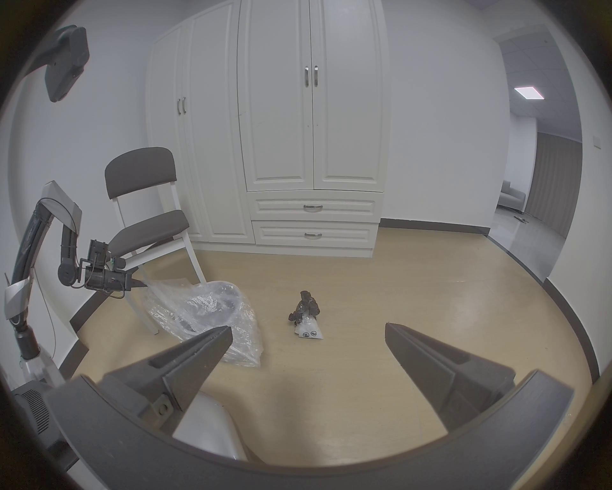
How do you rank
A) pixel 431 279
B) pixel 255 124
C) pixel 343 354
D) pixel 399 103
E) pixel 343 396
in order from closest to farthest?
pixel 343 396
pixel 343 354
pixel 255 124
pixel 431 279
pixel 399 103

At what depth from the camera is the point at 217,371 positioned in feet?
1.535

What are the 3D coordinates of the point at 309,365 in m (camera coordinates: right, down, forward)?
(0.012, 0.426, 0.511)

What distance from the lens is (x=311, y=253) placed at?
1.112m

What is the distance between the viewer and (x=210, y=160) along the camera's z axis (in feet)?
2.793

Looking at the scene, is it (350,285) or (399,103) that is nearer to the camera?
(350,285)

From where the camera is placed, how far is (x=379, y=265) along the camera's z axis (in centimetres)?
100.7

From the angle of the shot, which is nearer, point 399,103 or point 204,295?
point 204,295

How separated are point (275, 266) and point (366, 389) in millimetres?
804

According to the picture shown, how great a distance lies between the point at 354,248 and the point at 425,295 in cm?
50.7

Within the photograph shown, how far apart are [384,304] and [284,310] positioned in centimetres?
48.3

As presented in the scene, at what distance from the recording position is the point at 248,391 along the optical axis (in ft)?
1.384

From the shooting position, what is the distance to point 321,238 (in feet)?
3.402

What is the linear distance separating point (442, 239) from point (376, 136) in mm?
1188

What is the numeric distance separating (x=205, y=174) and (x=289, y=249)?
29.20 inches

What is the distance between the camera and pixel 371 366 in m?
0.491

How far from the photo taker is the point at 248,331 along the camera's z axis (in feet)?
1.336

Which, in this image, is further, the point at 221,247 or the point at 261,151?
the point at 221,247

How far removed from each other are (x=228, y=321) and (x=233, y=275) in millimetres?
587

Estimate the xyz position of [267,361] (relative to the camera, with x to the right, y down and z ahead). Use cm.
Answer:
(-14.0, 42.4, 52.5)

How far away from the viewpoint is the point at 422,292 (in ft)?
2.547

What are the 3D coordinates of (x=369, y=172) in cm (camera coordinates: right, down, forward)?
(33.8, -38.5, 80.5)

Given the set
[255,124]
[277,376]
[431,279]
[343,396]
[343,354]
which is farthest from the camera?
[431,279]
